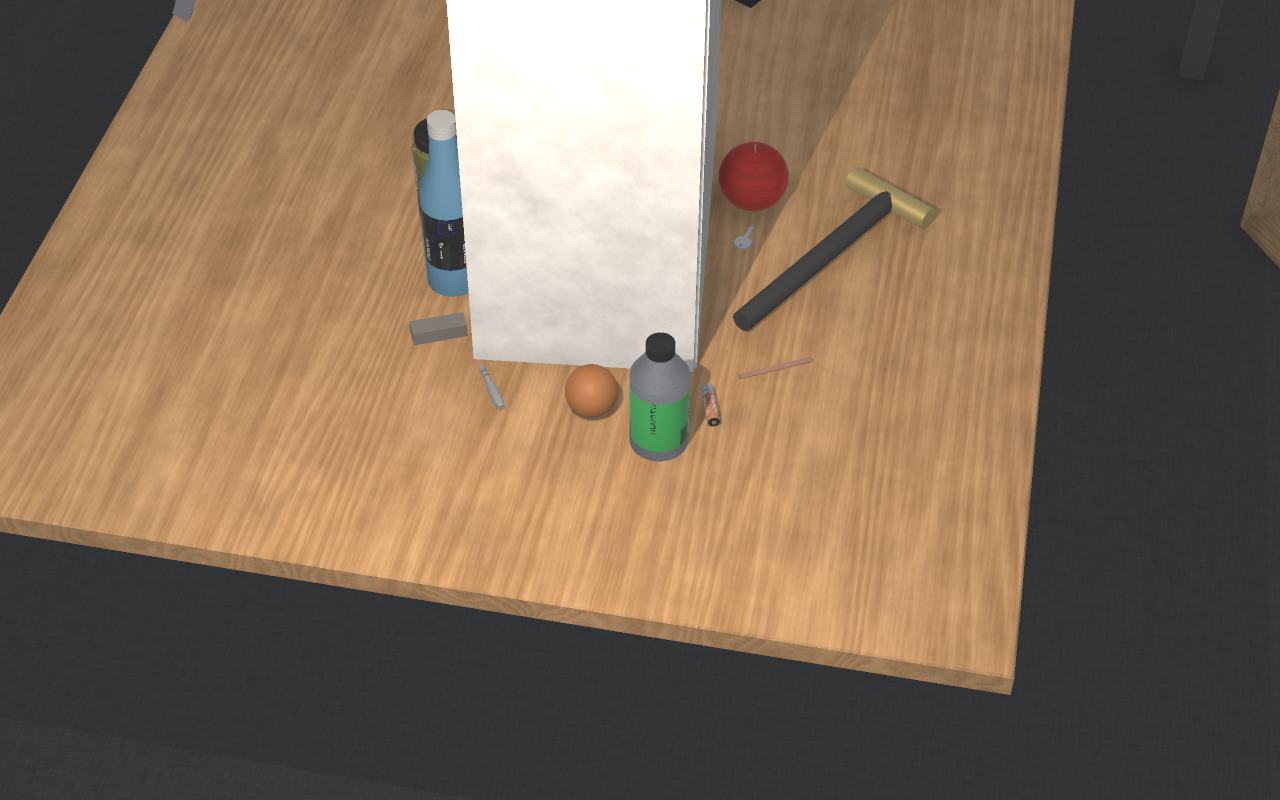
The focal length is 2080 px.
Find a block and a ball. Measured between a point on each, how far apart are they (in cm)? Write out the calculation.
Block: at (438, 328), depth ≈ 227.9 cm
Ball: at (591, 390), depth ≈ 217.2 cm
Gap in the image plane ≈ 18.3 cm
Depth gap = 227.9 - 217.2 = 10.7 cm
Total distance = sqrt(gap in the image plane^2 + depth gap^2) = sqrt(18.3^2 + 10.7^2) = 21.2 cm
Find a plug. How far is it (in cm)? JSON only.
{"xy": [492, 389], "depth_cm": 222.7}
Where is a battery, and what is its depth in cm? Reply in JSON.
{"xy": [710, 405], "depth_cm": 220.7}
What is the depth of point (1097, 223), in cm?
334.3
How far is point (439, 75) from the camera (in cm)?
260.9
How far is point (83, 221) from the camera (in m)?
2.420
